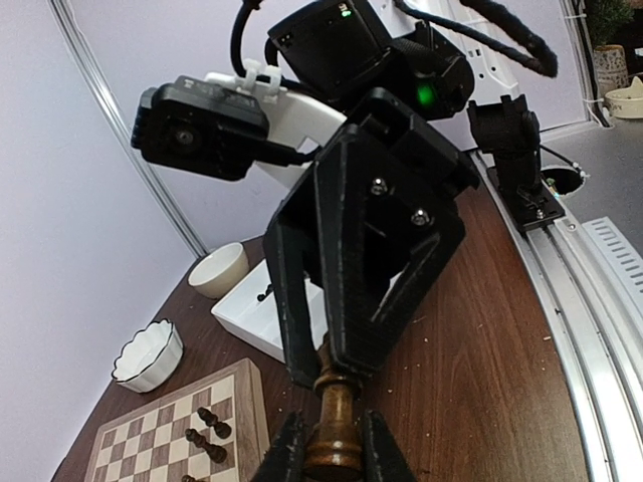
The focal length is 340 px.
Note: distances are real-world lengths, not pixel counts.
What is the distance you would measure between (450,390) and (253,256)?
0.52 m

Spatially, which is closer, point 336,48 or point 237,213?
point 336,48

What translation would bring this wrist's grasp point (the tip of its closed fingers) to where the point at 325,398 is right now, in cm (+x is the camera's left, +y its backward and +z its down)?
(0.3, -0.1, -0.9)

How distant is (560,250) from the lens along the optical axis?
0.32m

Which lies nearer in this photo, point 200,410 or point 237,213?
point 200,410

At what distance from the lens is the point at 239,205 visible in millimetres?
810

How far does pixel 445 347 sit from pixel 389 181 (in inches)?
9.14

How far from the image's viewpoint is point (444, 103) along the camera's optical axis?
21.4 centimetres

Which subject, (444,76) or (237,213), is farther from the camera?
(237,213)

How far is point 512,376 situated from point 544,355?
3.4 cm

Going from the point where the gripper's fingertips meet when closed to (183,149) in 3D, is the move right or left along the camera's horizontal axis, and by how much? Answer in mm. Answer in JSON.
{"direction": "left", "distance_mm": 62}

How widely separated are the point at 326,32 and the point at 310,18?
0.01 metres

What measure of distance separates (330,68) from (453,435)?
274 mm

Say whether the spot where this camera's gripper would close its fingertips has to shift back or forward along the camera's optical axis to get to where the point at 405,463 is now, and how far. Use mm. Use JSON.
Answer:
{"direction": "back", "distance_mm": 27}

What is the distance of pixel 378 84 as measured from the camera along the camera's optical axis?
7.50 inches

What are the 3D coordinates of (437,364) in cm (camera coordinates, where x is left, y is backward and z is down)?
(-9.9, -29.3, 10.5)

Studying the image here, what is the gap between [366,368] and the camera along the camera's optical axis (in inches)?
3.76

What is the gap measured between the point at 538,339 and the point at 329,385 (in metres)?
0.25

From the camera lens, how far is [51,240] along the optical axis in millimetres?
514

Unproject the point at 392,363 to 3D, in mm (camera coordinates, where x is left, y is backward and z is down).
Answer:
(-61, -319, 111)

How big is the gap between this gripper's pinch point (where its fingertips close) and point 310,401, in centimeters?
25.1

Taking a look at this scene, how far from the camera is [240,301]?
19.99 inches

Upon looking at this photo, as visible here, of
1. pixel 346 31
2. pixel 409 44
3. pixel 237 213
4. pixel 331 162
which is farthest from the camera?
pixel 237 213

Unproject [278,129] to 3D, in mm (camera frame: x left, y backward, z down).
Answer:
(24, -148, -56)

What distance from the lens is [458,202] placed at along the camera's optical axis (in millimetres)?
507

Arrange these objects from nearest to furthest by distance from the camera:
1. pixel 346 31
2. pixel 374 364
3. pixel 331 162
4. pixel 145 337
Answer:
pixel 374 364
pixel 331 162
pixel 346 31
pixel 145 337

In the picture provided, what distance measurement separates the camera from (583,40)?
442 mm
